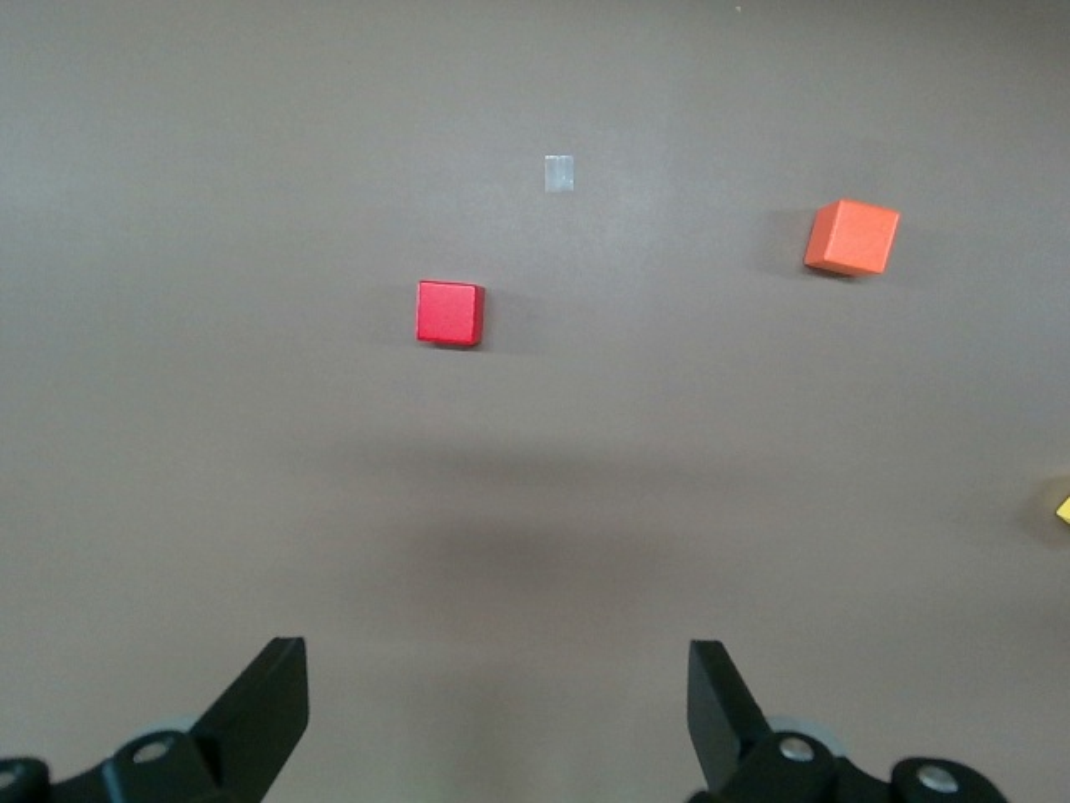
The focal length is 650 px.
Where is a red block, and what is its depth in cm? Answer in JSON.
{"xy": [447, 305], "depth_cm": 53.1}
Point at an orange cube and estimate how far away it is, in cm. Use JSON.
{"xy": [853, 235], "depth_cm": 51.9}
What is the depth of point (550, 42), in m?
0.536
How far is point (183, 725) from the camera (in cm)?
66.3
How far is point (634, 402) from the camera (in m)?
0.587
